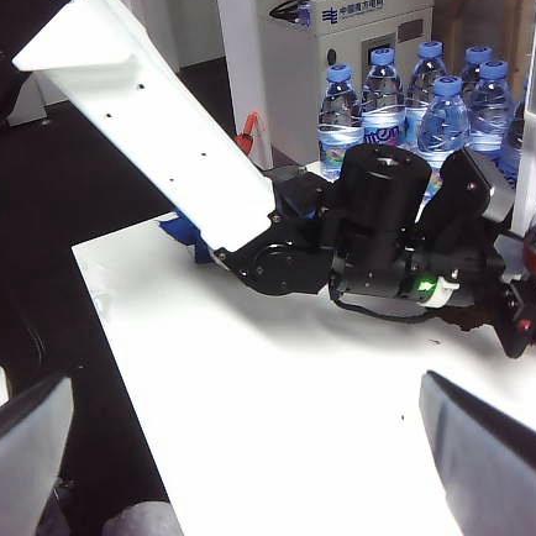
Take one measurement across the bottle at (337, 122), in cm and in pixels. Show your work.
Physical size ≈ 6.1 cm
Opposite edges: (319, 122), (361, 122)
Size in the image = 361 - 319 = 42 px
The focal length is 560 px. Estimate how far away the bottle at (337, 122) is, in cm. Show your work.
Depth = focal length * physical size / size in the image = 560 * 6.1 / 42 = 81.3 cm
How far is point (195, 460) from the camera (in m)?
0.485
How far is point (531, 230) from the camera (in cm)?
43.9
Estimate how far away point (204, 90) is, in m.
3.454
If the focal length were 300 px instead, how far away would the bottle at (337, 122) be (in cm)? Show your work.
Depth = focal length * physical size / size in the image = 300 * 6.1 / 42 = 43.6 cm
